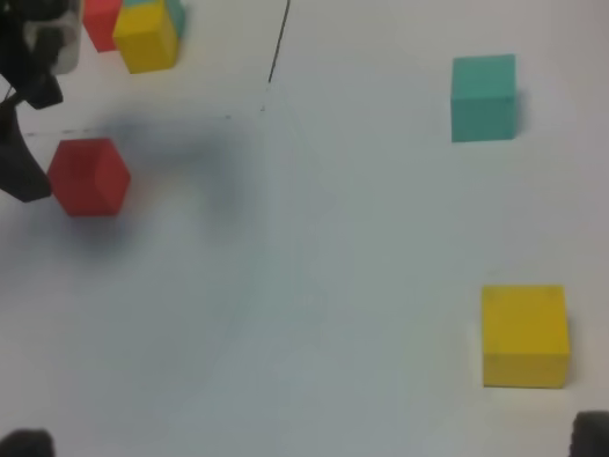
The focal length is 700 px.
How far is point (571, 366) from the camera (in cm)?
35.8
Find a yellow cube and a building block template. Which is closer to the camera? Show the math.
Yellow cube: at (526, 334), depth ≈ 33.6 cm
Building block template: at (134, 23), depth ≈ 54.6 cm
Compare the depths: 33.6 < 54.6
Closer to the camera: yellow cube
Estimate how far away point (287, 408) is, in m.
0.37
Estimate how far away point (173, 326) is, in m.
0.41
